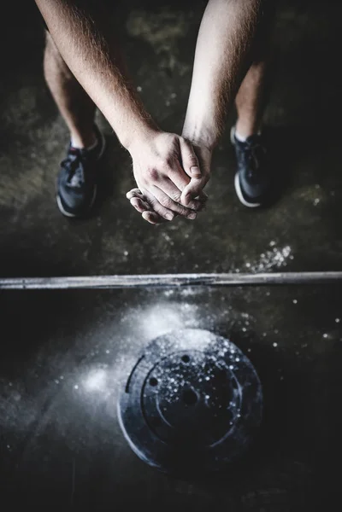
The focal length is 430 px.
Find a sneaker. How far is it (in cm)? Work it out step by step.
Position in the image: (79, 178)
Opposite edges: (67, 216), (95, 125)
Size in the image = √((95 - 67)² + (216 - 125)²) = 95 px
Real size ≈ 28.8 cm
Depth = focal length × real size / size in the image = 430 × 28.8 / 95 = 130.4 cm
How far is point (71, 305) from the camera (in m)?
1.168
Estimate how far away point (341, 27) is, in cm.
147.9
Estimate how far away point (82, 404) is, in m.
1.062
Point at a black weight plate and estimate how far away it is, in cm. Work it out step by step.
Position in the image: (190, 403)
Opposite edges: (147, 462), (232, 343)
Size in the image = √((232 - 147)² + (462 - 343)²) = 146 px
Real size ≈ 34.3 cm
Depth = focal length × real size / size in the image = 430 × 34.3 / 146 = 101.0 cm
